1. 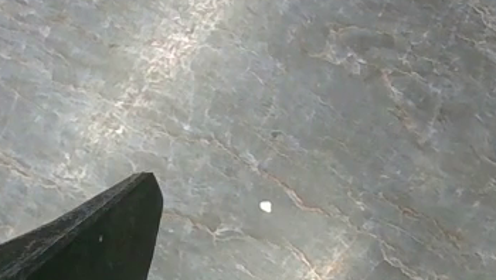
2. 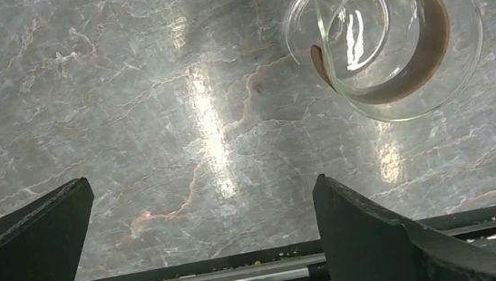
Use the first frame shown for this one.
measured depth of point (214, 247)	0.376 metres.
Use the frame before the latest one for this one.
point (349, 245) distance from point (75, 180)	0.170 metres.
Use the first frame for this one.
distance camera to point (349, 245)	0.357 metres.
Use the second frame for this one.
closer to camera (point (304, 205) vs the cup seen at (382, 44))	The cup seen at (382, 44).
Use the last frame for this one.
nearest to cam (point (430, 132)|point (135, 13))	Point (135, 13).
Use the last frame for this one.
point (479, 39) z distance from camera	0.328 metres.
